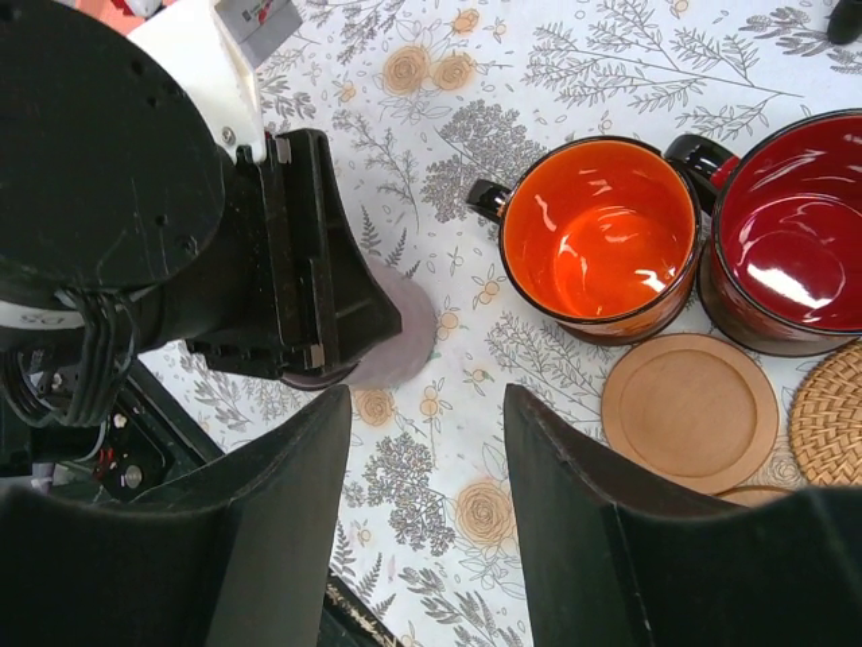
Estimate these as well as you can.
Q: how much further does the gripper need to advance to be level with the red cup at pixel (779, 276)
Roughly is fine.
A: 121 millimeters
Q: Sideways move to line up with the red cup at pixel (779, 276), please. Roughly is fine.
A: right by 186 millimeters
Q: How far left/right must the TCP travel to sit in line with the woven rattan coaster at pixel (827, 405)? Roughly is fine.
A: right by 204 millimeters
